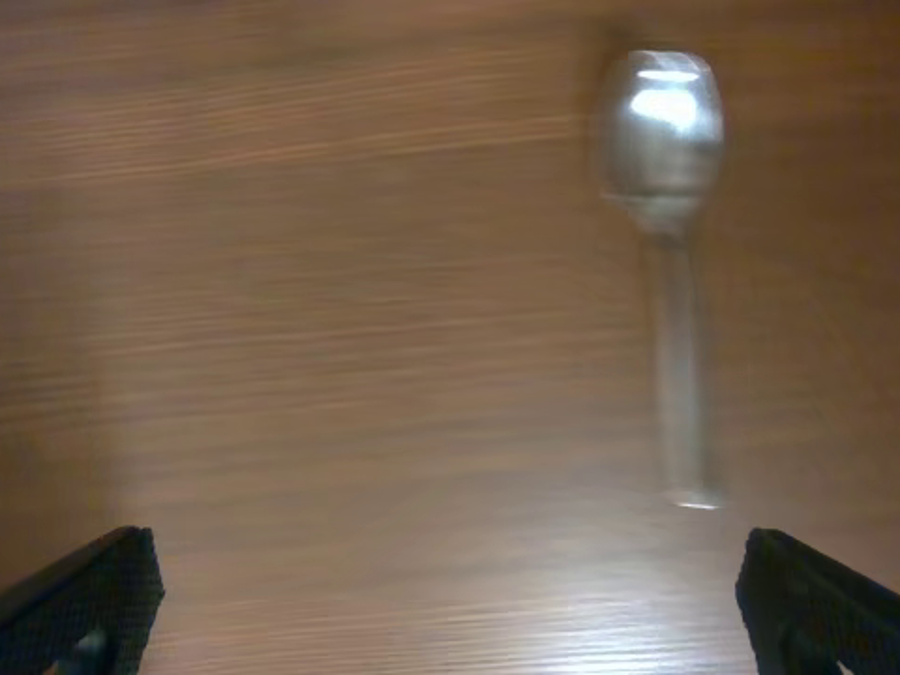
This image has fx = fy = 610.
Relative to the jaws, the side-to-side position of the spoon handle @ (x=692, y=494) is 0.11 metres to the right.
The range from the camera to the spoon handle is 0.27 metres.
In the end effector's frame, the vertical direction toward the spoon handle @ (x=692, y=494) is down.
